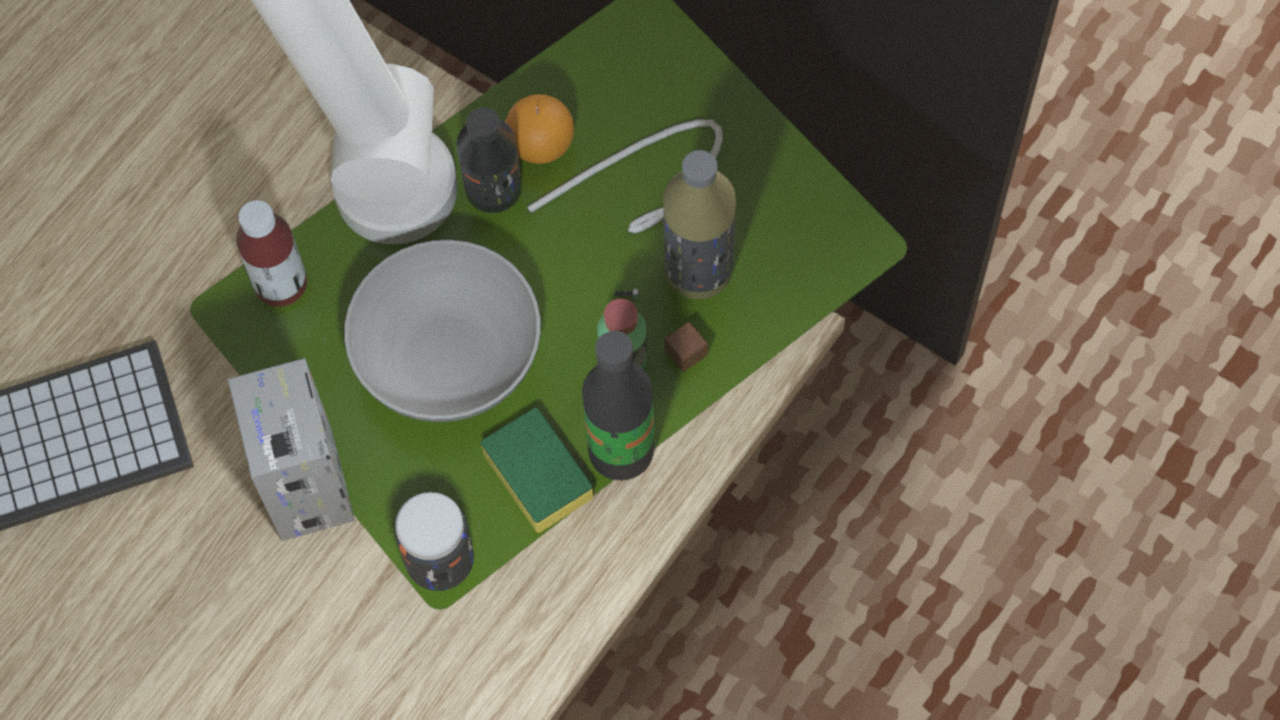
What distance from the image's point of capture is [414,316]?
2.18 meters

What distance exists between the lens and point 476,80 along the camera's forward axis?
3.09m

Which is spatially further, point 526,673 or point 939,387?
point 939,387

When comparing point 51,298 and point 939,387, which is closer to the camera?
point 51,298

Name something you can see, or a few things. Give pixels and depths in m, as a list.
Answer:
- bowl (442, 330): 2.180 m
- cube (686, 347): 2.141 m

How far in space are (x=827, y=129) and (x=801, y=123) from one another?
0.04m

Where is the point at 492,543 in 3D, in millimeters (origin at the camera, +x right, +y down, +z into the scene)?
(-132, 164, 2100)

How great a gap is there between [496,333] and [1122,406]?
102.1cm

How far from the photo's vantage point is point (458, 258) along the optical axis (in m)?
2.17

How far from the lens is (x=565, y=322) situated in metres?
2.19

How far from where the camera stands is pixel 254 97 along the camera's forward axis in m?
2.29

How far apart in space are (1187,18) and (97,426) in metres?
1.64

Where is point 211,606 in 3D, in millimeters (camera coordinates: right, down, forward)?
(-380, 218, 2082)

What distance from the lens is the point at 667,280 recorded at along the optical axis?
2200 millimetres

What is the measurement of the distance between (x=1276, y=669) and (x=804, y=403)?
641 millimetres

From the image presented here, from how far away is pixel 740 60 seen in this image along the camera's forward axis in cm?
261.1

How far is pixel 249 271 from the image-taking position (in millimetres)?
2143
